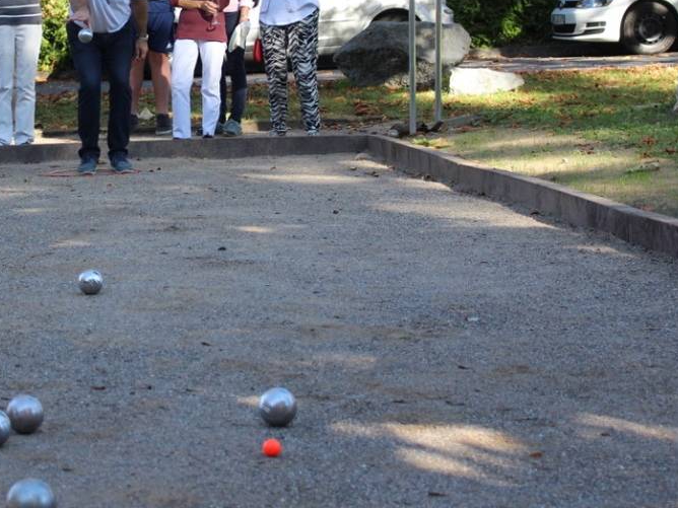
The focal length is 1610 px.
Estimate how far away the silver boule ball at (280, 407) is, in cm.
467.6
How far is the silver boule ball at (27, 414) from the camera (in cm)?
462.5
